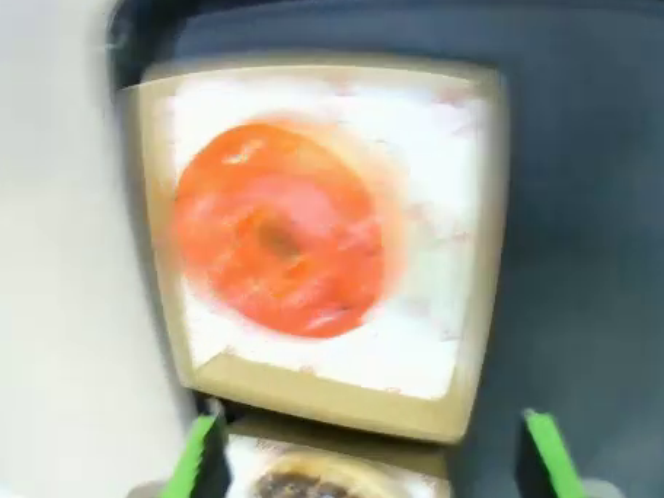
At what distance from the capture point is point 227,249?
20.7cm

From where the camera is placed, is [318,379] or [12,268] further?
[12,268]

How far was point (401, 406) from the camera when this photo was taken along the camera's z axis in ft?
0.721

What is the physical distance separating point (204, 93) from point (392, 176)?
78 mm

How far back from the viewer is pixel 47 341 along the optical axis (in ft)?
1.131

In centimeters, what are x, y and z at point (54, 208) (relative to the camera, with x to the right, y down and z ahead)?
(-16.7, -2.6, 28.8)

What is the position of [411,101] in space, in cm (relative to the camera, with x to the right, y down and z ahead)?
(2.6, -5.0, 17.2)

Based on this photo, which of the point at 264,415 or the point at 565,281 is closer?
the point at 565,281

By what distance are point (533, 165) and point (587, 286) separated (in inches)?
2.20

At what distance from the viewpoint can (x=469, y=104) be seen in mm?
170

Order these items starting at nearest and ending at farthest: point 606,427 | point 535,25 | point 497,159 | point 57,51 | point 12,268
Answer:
point 535,25
point 497,159
point 606,427
point 57,51
point 12,268

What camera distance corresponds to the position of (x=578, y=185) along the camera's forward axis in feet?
0.619

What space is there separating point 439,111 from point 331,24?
0.200 ft

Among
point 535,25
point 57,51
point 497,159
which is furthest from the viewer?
point 57,51

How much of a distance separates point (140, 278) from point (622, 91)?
25.6 centimetres

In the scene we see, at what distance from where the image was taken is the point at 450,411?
22.1cm

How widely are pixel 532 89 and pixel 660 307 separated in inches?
4.19

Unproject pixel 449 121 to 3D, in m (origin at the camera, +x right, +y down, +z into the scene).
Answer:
(0.039, -0.043, 0.172)

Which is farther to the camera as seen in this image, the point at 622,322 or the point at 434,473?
the point at 434,473

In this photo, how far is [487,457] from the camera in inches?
9.76

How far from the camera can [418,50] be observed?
0.190m

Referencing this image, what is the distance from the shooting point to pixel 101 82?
0.803 ft
